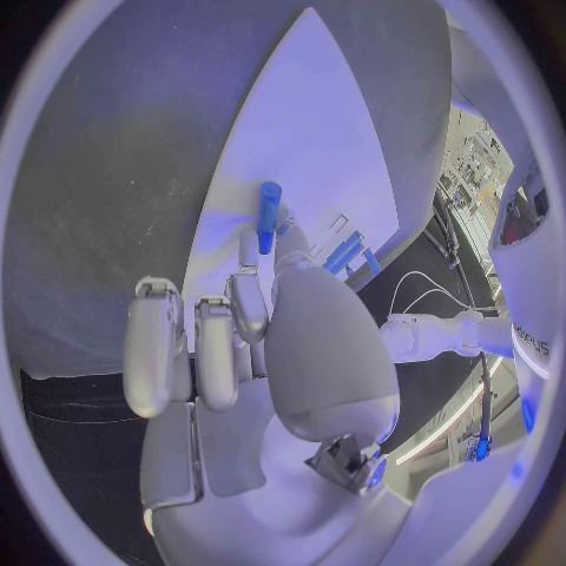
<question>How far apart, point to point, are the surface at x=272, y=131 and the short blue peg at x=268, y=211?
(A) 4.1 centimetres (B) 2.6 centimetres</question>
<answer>A</answer>
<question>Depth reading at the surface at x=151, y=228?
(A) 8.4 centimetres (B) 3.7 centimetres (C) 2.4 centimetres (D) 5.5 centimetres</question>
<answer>A</answer>
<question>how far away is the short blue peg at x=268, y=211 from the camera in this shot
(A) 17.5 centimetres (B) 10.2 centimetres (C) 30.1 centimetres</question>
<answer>B</answer>
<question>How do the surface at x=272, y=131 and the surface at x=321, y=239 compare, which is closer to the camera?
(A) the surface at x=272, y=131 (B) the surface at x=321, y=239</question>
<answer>A</answer>
